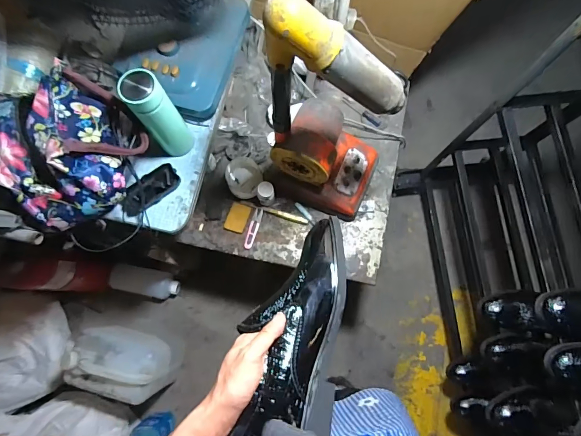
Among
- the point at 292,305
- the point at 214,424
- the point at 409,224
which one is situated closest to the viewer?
the point at 214,424

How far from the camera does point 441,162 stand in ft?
3.359

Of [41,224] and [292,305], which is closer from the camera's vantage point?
[292,305]

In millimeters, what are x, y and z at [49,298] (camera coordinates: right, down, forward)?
(-750, 251, 1085)

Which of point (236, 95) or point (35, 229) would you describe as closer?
point (35, 229)

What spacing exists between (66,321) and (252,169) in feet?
2.656

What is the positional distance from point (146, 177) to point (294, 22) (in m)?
0.435

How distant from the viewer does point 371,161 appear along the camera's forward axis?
85.4cm

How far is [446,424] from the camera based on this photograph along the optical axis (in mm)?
1129

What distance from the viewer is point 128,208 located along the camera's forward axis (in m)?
0.679

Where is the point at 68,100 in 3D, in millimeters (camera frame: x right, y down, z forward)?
(-350, -186, 550)

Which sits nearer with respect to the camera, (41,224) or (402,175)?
(41,224)

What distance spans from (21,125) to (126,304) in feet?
2.548

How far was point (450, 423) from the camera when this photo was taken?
3.679ft

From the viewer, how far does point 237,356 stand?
0.338 metres

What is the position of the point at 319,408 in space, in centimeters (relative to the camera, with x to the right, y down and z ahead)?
(2.8, 18.4, 33.7)

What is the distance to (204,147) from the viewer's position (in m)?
0.725

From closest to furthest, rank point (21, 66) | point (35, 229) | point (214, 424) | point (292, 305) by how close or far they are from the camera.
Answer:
point (214, 424) → point (292, 305) → point (35, 229) → point (21, 66)

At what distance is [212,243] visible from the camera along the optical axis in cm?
86.2

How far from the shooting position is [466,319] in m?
1.198

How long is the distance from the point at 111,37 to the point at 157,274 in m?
0.719

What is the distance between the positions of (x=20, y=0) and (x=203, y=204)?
1.710 feet

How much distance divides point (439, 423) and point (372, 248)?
0.708m
